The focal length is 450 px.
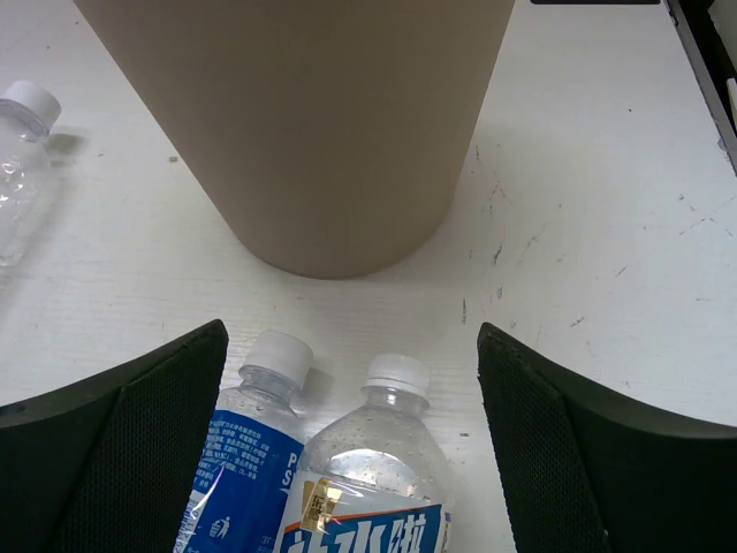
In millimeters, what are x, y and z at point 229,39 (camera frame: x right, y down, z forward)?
(-40, -70, 128)

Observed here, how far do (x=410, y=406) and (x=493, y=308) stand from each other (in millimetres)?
92

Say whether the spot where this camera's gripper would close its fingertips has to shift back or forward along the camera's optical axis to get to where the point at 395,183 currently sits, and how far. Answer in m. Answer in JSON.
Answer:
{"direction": "forward", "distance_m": 0.055}

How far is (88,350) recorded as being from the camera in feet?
0.85

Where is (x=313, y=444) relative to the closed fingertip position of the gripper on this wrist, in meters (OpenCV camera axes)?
(-0.016, 0.048, 0.032)

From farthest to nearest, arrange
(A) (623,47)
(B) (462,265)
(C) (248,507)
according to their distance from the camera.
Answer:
(A) (623,47) > (B) (462,265) > (C) (248,507)

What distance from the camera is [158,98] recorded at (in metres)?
0.17

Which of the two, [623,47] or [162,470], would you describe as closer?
[162,470]

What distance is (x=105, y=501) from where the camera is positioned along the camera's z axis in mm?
83

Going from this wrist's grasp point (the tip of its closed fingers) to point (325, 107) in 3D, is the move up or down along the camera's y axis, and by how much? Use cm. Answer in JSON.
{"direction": "up", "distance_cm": 7.6}

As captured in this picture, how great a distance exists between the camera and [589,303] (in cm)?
26.0

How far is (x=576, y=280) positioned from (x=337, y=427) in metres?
0.17

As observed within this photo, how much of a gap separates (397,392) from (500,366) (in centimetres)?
8.3

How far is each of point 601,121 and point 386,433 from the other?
28.0 cm

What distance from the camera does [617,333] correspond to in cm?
25.2

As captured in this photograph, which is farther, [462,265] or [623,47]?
[623,47]

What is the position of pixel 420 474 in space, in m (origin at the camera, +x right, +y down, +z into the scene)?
(0.020, 0.072, 0.169)

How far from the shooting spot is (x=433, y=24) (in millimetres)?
137

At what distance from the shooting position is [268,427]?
186mm

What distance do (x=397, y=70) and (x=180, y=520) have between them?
0.15 m

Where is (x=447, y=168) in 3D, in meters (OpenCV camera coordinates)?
(0.040, -0.058, 0.227)

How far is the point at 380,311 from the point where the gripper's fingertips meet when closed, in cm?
11.4

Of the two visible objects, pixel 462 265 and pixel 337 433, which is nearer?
pixel 337 433

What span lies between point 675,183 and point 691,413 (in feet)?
0.50

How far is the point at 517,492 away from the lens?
0.352 feet

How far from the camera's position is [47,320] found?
0.878 ft

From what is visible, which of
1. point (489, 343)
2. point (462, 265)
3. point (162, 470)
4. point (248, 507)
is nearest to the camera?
point (162, 470)
